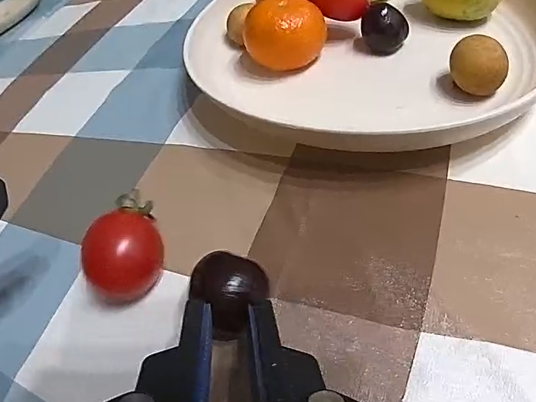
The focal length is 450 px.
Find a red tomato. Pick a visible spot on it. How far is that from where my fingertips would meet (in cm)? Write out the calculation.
Where the fingertips would meet: pixel (228, 331), depth ≈ 12.9 cm
Red tomato: pixel (122, 253), depth ≈ 14.7 cm
Forward = object depth - fingertip depth = 14.7 - 12.9 = 1.8 cm
Right of the fingertips ≈ -3.5 cm
Down from the fingertips ≈ -2.1 cm
Distance = sqrt(forward^2 + right^2 + down^2) = sqrt(1.8^2 + (-3.5)^2 + (-2.1)^2) = 4.5 cm
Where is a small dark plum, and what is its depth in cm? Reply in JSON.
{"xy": [227, 280], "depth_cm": 13.3}
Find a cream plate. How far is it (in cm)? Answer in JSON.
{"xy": [380, 116], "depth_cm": 18.5}
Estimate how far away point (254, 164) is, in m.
0.193
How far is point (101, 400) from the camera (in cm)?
13.9
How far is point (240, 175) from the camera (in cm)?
19.0
